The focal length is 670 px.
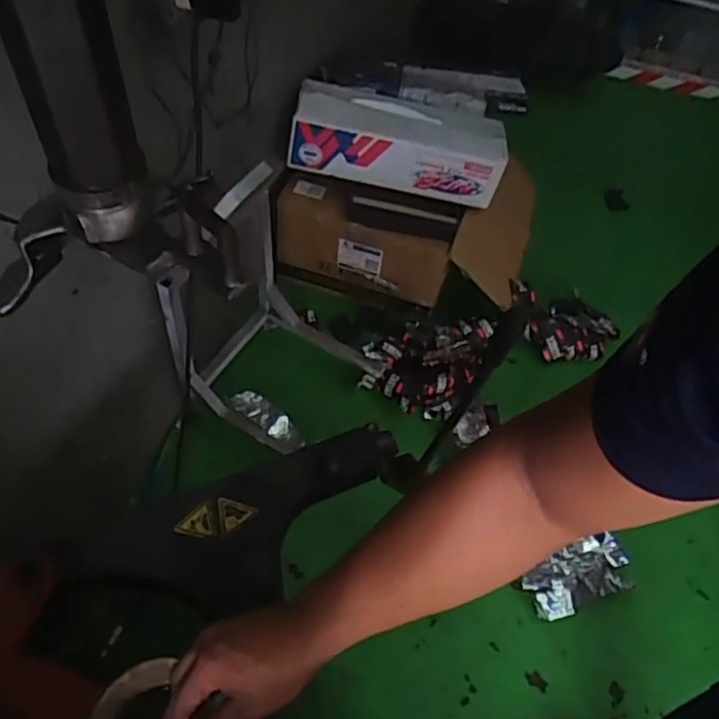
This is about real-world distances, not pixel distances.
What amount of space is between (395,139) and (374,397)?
547 mm

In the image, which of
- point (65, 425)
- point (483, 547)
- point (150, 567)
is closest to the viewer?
point (483, 547)

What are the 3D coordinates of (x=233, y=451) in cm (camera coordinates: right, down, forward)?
(-26.3, 19.2, 139.0)

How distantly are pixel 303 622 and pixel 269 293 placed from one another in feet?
3.453

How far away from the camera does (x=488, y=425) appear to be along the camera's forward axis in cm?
142.8

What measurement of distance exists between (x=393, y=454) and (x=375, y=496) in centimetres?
36.4

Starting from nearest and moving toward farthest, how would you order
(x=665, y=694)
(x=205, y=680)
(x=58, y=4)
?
(x=58, y=4) → (x=205, y=680) → (x=665, y=694)

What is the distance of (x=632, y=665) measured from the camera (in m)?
1.220

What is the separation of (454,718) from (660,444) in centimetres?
101.6

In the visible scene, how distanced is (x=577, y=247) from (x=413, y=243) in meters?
0.607

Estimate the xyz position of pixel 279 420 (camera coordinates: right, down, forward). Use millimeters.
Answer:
(-174, 132, 1443)

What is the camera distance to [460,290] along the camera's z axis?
1472 millimetres

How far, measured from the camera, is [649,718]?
1.168 meters

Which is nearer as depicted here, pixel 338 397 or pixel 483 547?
pixel 483 547

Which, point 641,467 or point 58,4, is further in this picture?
point 641,467

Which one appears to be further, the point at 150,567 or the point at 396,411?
the point at 396,411

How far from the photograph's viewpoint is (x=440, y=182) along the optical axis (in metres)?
1.438

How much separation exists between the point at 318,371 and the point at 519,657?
2.302 ft

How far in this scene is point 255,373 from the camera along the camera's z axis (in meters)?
1.481

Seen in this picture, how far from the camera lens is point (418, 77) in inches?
57.82

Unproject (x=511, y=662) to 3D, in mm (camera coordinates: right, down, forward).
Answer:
(277, 551, 1210)

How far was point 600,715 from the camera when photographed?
46.13 inches

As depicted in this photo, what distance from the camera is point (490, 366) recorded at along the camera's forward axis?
1518mm
